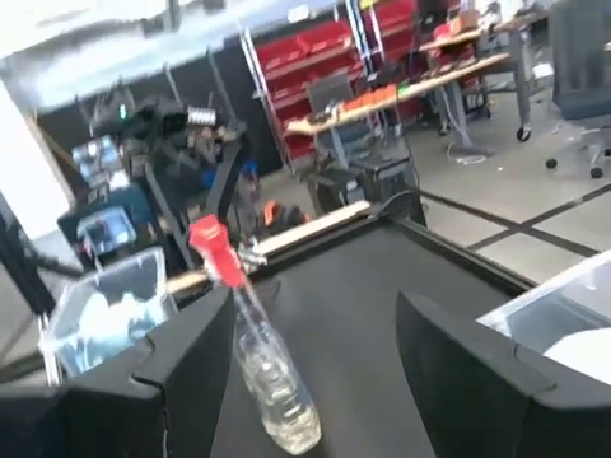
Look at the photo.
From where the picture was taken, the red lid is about three hundred seventy-two millimetres away.
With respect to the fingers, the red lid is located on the left.
